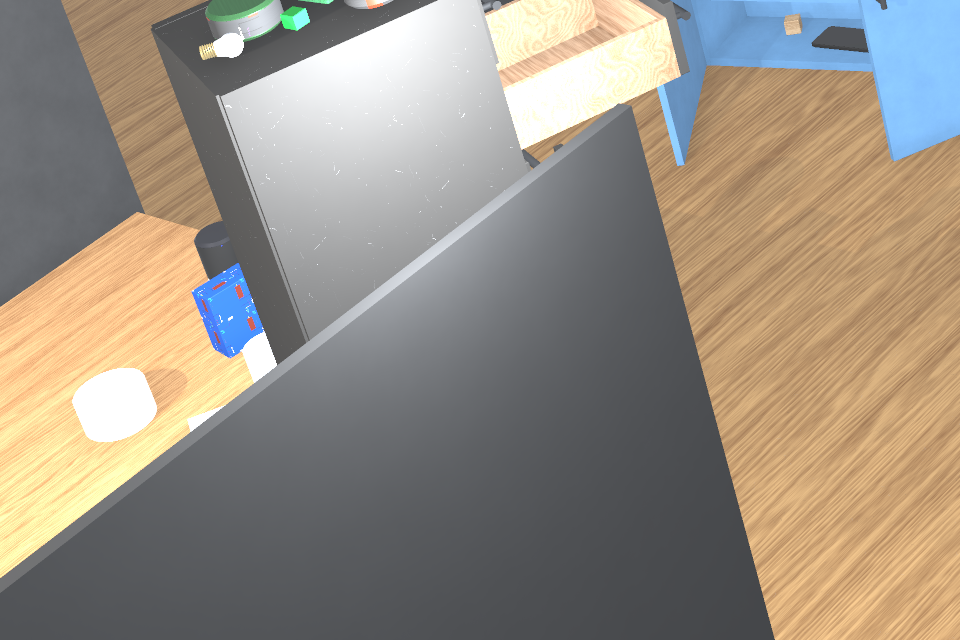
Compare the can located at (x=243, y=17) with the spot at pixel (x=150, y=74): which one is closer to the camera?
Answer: It's the can located at (x=243, y=17).
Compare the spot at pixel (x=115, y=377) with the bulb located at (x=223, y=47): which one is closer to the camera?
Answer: It's the bulb located at (x=223, y=47).
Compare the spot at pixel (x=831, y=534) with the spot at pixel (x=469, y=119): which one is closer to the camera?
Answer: It's the spot at pixel (x=469, y=119).
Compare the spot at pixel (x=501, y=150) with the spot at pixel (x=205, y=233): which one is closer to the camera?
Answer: It's the spot at pixel (x=501, y=150).
